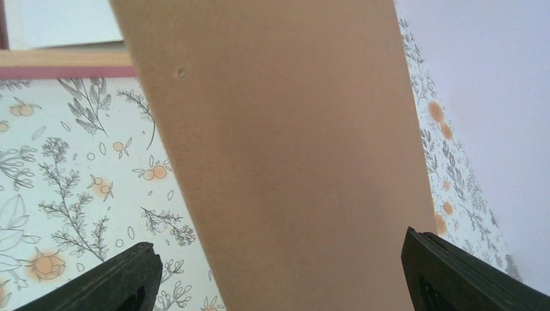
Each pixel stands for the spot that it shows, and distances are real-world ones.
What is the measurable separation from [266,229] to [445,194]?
42.8 cm

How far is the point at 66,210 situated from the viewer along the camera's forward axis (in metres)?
0.222

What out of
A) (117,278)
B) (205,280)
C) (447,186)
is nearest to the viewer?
(117,278)

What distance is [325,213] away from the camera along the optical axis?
0.453 ft

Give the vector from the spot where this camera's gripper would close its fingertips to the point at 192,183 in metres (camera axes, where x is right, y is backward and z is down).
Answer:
(-0.032, -0.004, -0.025)

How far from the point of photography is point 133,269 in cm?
7.9

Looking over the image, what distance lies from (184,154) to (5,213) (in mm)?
205

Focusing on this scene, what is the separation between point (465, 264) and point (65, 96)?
0.302 meters

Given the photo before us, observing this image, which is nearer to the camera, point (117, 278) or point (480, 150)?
point (117, 278)

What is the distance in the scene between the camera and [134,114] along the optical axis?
0.265 metres

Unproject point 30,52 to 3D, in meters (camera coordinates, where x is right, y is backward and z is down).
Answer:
(-0.210, -0.235, -0.090)

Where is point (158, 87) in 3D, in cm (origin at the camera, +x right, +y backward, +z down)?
(-3.9, -9.3, -2.4)

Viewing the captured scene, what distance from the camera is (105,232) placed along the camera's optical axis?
22.9 centimetres

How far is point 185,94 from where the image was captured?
98 mm

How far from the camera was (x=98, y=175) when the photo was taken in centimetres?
23.8

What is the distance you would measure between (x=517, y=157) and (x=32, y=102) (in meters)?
0.626

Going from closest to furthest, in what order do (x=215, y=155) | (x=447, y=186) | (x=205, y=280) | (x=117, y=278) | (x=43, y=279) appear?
(x=117, y=278)
(x=215, y=155)
(x=43, y=279)
(x=205, y=280)
(x=447, y=186)

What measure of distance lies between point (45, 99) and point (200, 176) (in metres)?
0.225

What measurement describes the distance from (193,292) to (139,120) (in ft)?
0.550

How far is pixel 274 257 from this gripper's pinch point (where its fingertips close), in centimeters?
2.5

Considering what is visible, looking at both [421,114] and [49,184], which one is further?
[421,114]

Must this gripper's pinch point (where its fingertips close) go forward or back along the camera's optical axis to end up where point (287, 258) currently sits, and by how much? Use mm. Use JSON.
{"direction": "forward", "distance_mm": 27}

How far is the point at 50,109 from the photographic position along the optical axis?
0.236 m

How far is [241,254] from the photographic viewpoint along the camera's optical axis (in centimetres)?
11.0

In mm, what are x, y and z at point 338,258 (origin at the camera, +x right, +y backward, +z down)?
(32, -142, 51)

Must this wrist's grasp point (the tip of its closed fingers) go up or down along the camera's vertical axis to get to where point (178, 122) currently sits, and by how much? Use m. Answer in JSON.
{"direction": "up", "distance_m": 0.046}
